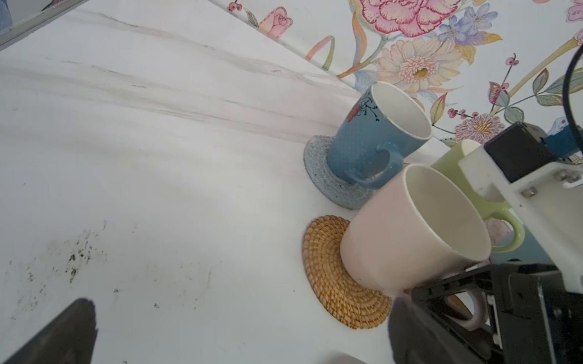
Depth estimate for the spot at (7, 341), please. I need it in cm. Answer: About 17.1 cm.
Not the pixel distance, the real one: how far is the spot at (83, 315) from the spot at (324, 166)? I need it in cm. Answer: 33.9 cm or so.
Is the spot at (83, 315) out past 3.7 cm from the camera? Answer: yes
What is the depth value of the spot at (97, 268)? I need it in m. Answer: 0.214 m or so.
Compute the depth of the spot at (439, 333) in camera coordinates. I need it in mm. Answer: Close to 87 mm.
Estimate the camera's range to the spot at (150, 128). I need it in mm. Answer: 297 mm, roughly.
